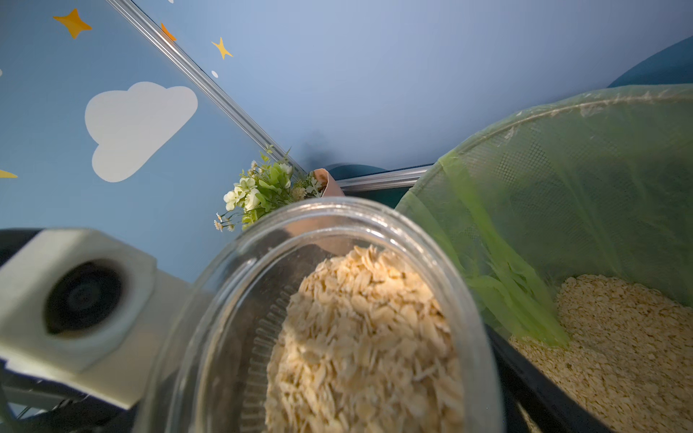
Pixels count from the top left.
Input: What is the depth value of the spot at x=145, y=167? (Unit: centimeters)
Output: 62.8 centimeters
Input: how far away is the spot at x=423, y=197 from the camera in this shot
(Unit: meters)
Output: 0.265 meters
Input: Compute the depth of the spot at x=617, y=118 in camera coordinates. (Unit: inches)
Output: 7.3 inches
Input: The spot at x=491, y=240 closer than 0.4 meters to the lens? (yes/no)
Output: Yes
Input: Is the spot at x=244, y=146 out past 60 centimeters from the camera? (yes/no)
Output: Yes
